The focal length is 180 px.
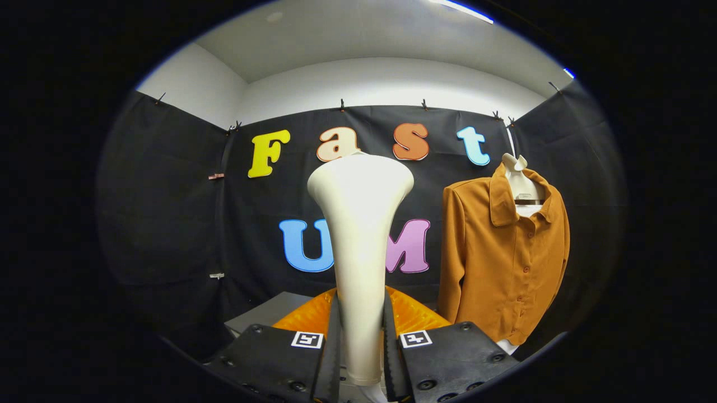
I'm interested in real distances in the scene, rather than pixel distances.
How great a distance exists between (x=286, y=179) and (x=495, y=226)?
0.973 metres

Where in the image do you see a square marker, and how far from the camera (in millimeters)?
(307, 339), 59 millimeters

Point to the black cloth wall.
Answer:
[168, 224]

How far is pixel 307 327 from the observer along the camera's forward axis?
0.077m

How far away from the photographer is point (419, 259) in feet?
2.720

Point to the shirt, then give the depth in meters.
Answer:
[504,263], 0.306 meters

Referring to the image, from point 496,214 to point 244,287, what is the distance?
52.24 inches

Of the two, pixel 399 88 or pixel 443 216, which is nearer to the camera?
pixel 443 216

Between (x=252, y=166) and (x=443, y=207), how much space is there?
1077mm

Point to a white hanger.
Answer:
(518, 179)

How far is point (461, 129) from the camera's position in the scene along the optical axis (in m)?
0.898

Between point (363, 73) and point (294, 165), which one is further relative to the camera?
point (363, 73)

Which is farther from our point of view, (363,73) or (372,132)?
(363,73)

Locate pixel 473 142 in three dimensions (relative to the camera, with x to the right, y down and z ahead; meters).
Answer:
(0.650, -0.451, 0.875)

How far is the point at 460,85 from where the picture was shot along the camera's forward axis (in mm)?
991

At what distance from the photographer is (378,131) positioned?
0.951 meters

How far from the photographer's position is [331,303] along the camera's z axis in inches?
4.25

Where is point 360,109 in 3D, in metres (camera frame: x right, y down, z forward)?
(-0.015, -0.698, 0.968)

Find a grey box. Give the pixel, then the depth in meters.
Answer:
[263,316], 0.398 meters

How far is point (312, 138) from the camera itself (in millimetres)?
964

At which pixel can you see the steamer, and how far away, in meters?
[358,252], 0.113 meters

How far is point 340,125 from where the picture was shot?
3.178 feet

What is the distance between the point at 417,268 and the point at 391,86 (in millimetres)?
1358
